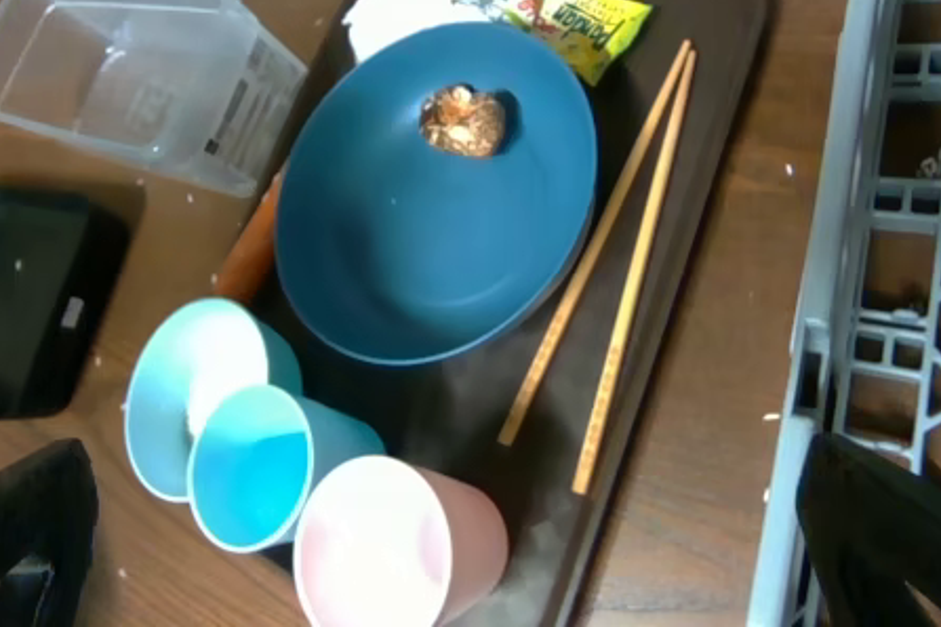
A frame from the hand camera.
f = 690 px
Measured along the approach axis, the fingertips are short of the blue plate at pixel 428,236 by 0.31 m.
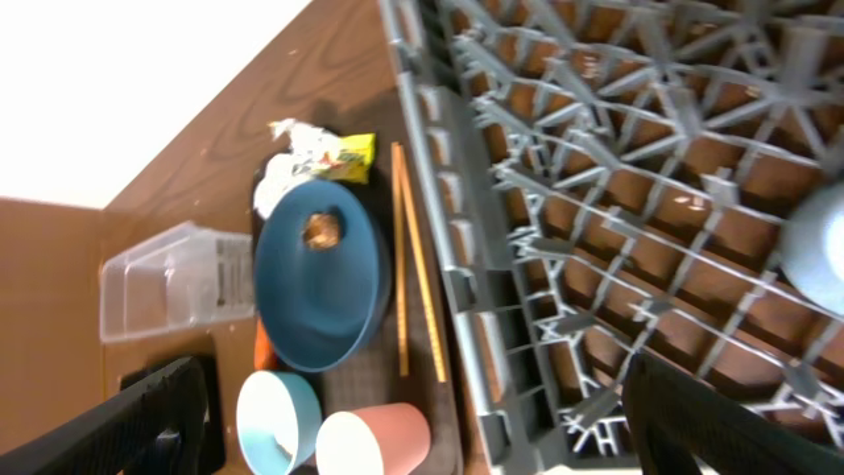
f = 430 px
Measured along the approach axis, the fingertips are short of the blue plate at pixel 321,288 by 0.36 m.
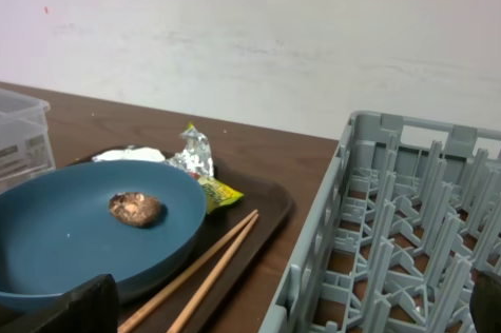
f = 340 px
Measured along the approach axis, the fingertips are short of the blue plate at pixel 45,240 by 0.20 m.
